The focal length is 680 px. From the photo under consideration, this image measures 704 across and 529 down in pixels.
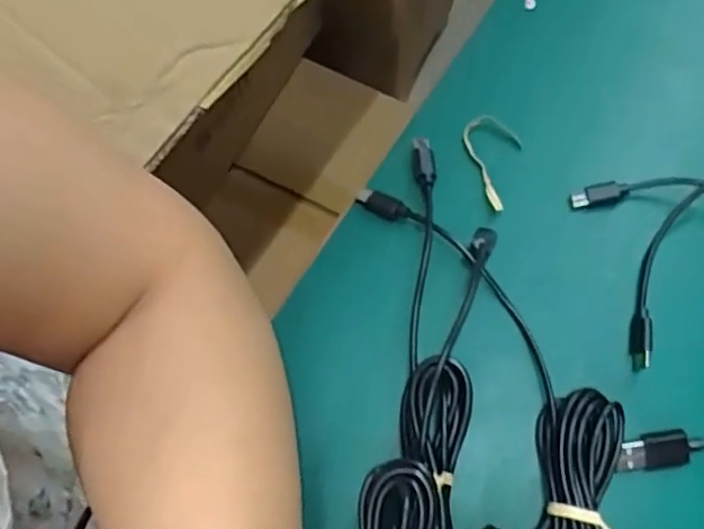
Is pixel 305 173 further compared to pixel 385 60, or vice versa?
pixel 385 60

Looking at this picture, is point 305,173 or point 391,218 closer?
point 391,218

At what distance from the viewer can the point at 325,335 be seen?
1.063ft

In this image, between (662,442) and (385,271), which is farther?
(385,271)

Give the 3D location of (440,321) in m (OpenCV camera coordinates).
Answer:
(0.042, 0.027, 0.315)

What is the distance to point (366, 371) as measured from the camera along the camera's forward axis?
0.318 metres

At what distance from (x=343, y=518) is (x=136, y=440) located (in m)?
0.101

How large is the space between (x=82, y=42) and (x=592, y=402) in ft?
3.177

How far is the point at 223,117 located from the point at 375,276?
24.46 inches

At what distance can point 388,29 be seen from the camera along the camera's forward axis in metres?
1.034

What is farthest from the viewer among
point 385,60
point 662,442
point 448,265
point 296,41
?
point 385,60

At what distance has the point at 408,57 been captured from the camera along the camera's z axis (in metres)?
1.313

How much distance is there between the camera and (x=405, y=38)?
126.6cm

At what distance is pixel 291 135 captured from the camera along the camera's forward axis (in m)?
0.946

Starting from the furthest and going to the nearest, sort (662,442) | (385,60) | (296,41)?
(385,60), (296,41), (662,442)

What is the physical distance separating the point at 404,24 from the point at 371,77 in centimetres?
17.2

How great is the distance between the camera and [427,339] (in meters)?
0.316

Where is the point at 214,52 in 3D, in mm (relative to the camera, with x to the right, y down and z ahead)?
(-84, -132, 455)

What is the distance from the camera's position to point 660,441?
265 millimetres

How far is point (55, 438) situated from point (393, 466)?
240 millimetres

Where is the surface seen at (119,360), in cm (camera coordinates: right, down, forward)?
(-8.0, 3.4, 24.8)

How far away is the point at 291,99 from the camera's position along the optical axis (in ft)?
3.129
